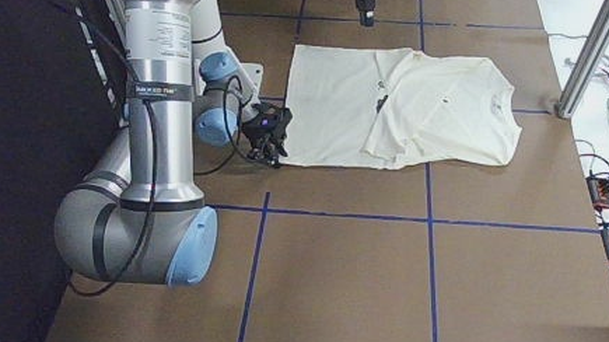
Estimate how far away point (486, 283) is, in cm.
114.0
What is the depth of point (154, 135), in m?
0.69
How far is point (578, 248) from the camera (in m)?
1.19
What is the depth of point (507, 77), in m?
1.53
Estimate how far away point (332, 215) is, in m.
1.24
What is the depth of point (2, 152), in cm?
94.1
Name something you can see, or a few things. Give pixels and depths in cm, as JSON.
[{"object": "small black electronics box", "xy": [599, 188], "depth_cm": 137.8}]
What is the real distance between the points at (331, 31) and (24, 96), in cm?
97.5
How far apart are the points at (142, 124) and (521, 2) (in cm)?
154.8
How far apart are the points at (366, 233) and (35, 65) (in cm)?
76.7
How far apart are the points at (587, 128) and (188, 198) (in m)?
1.32
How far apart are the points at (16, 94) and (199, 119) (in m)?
0.34
